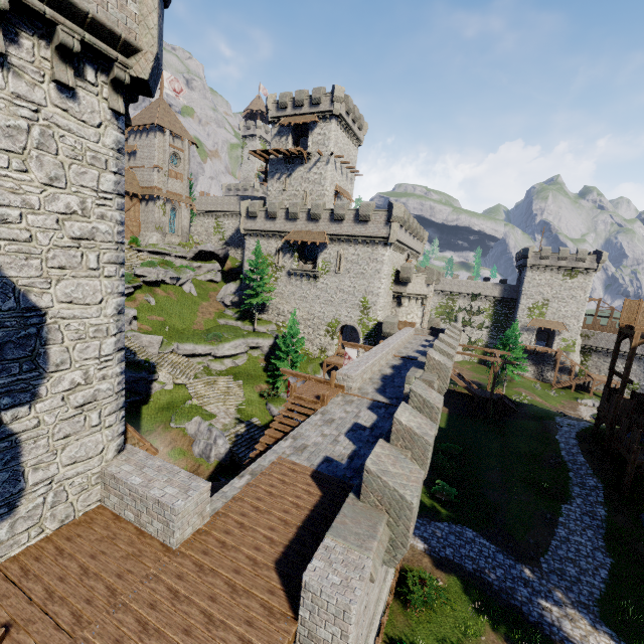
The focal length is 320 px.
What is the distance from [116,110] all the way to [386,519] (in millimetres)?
10554

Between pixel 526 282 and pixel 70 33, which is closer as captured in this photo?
pixel 70 33

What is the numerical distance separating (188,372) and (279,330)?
509 inches

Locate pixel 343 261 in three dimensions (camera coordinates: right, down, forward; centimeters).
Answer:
(253, -711, 3759)

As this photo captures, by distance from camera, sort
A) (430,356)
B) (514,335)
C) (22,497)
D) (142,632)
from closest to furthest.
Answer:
1. (142,632)
2. (22,497)
3. (430,356)
4. (514,335)

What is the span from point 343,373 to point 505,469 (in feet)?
71.5

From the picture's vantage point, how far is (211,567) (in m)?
6.64

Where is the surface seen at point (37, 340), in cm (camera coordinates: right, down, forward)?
(-551, 36, 624)

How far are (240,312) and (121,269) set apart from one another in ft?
113

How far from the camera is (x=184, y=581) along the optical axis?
6281 millimetres

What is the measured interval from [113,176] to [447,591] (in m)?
22.4

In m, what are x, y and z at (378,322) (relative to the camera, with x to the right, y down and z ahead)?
(6.45, 0.06, 36.53)

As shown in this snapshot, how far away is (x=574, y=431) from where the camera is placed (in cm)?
3194

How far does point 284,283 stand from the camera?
41.3 metres

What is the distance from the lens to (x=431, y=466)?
94.0 feet

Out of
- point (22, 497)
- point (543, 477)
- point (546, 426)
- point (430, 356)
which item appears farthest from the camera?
point (546, 426)

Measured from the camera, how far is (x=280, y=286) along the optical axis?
136ft

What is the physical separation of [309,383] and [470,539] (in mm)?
15377

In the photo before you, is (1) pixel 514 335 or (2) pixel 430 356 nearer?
(2) pixel 430 356

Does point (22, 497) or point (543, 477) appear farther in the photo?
point (543, 477)

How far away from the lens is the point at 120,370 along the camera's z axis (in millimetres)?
7984

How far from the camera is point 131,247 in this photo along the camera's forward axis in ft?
148

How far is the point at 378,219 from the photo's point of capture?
35.0 meters
